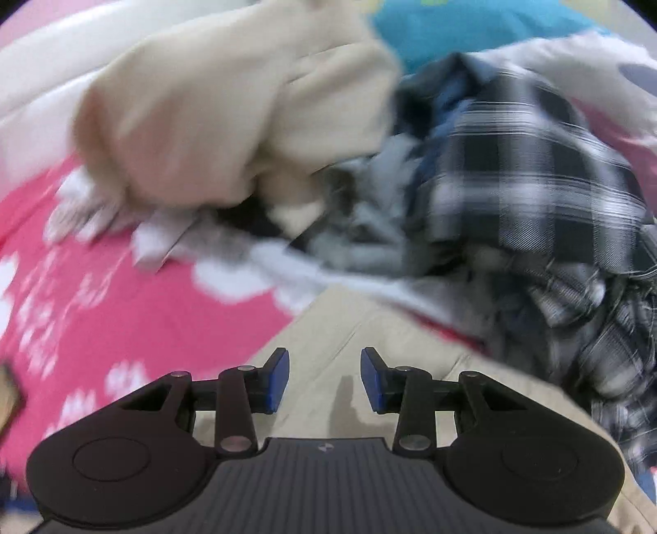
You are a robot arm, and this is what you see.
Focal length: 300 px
What depth does the camera see the plaid shirt at <533, 164> at? Measure in centimetres. Answer: about 15.0 cm
Which of these is closer to the viewer: point <559, 311> or point <416, 380>? Answer: point <416, 380>
For point <411, 79> and point <348, 398>, which is farther from the camera? Answer: point <411, 79>
How long would a straight line from point <121, 65> to the plaid shirt at <533, 164> be? Measure in centimetres. Answer: about 29.3 cm
How far would I have to move to get from point <416, 380> to point <194, 58> in a straight line? Measure in centimetres. Answer: about 21.7 cm
Report the depth value at point <194, 58>. Measure in centimetres. Answer: about 14.6 cm
In terms of depth, which comes first from the camera: point <276, 365> or point <121, 65>? Answer: point <276, 365>
Compute the norm of the vector from point <559, 311> to point <411, 79>. Measure in centimetres. Answer: about 22.8 cm
